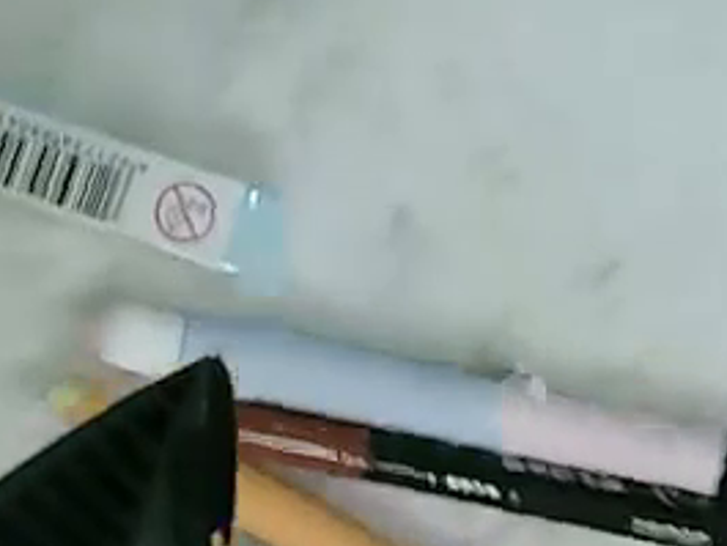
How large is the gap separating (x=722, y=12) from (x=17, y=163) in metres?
0.141

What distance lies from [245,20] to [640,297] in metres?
0.093

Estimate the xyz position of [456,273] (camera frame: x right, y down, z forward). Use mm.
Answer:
(18, 0, 234)

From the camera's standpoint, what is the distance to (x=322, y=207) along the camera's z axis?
0.746ft

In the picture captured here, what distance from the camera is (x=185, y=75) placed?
222 millimetres

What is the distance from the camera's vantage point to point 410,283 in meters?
0.232

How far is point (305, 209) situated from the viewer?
8.92 inches

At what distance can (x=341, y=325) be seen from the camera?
8.97 inches

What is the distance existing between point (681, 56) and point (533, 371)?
7.0 cm

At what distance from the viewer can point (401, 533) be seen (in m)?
0.231

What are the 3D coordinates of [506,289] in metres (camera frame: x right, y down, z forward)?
(0.027, 0.003, 0.236)

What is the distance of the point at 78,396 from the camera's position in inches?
8.42

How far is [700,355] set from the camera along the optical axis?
24.5 centimetres

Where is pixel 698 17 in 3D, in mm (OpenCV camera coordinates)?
(67, -51, 248)

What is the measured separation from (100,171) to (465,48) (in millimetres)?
75

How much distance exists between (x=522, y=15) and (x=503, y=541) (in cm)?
10.1

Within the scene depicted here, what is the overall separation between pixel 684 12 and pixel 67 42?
0.121m

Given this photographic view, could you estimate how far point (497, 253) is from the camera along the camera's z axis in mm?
236
